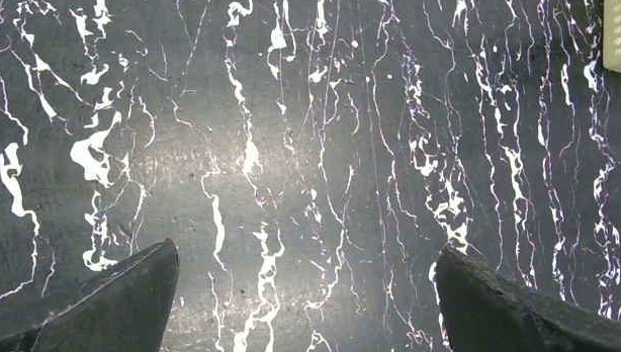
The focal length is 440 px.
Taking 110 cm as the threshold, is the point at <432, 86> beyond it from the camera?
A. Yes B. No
B

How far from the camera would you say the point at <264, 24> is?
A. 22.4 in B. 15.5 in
B

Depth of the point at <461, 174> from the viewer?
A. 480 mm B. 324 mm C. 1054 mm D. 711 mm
A

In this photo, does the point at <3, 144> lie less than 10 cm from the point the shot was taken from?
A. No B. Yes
A

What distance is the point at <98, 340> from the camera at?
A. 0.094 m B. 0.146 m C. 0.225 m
A

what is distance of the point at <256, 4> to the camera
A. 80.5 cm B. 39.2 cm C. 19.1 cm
B

